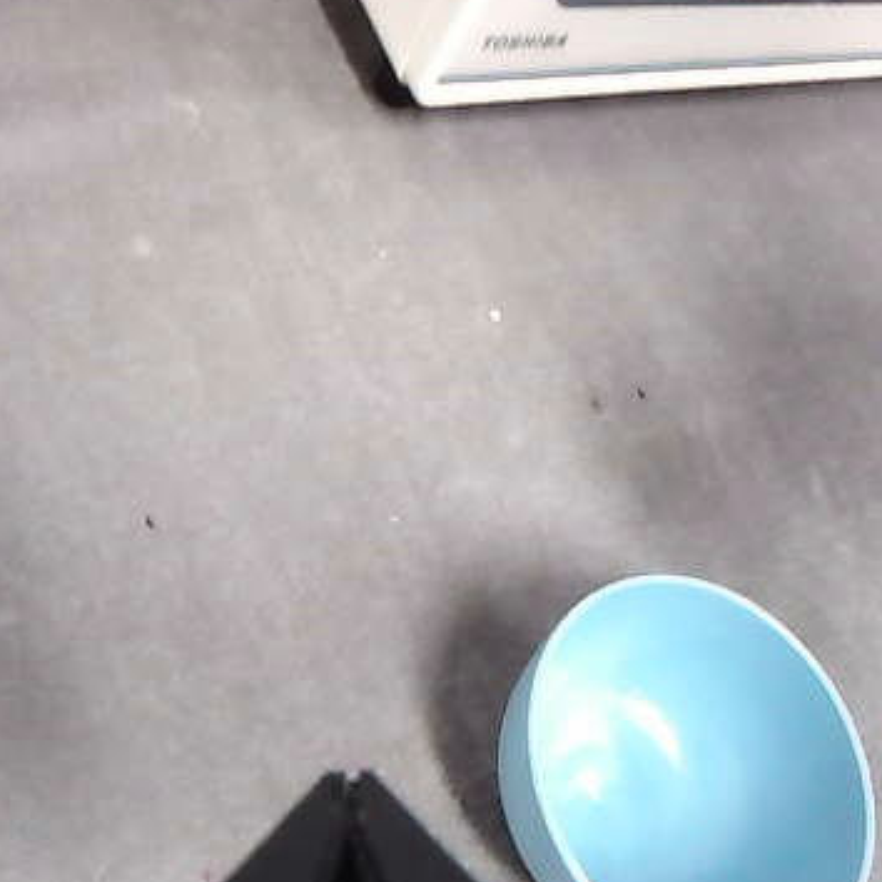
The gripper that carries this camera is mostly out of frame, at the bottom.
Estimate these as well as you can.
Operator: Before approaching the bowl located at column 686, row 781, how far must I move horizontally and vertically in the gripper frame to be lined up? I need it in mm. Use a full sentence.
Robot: The alignment correction needed for the bowl located at column 686, row 781 in the gripper's own frame is 114 millimetres right and 127 millimetres down.
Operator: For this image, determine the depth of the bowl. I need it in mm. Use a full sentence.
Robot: Looking through the camera, the bowl is about 385 millimetres away.
